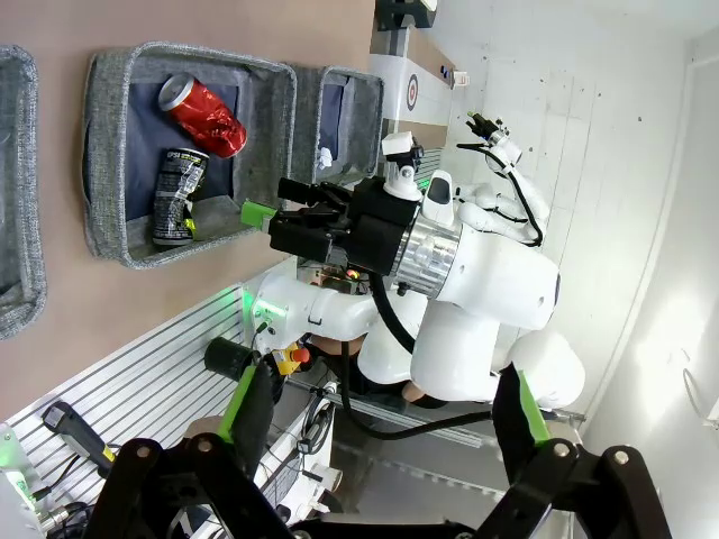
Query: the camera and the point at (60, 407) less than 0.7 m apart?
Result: yes
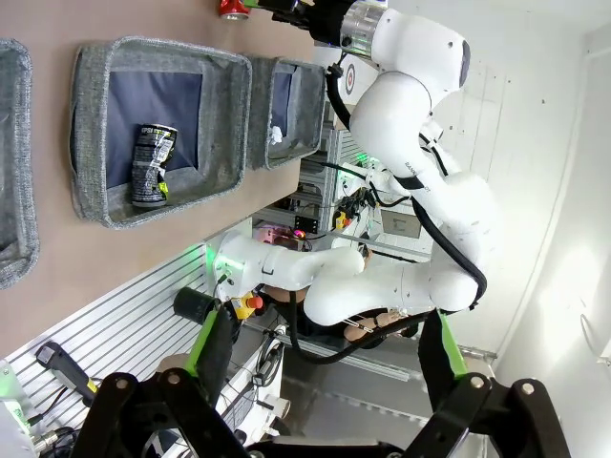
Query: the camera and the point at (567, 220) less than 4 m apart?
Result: yes
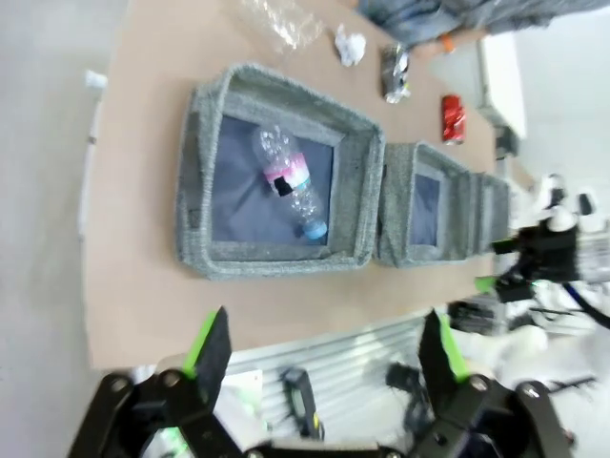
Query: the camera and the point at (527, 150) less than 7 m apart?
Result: yes
